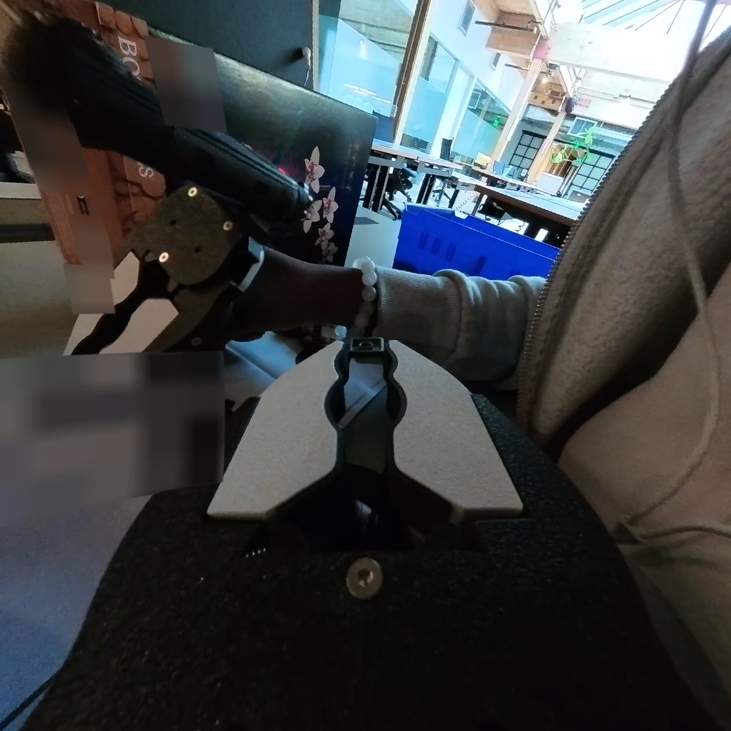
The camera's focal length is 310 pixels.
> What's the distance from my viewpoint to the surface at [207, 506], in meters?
0.065 m.
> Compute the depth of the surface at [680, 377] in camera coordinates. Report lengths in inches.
5.8 in.
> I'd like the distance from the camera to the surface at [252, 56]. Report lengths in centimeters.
32.0 cm.
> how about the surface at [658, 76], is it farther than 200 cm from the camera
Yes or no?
Yes.
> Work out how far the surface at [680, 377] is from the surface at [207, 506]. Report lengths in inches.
8.1 in.
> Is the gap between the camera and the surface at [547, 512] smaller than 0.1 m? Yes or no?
Yes.
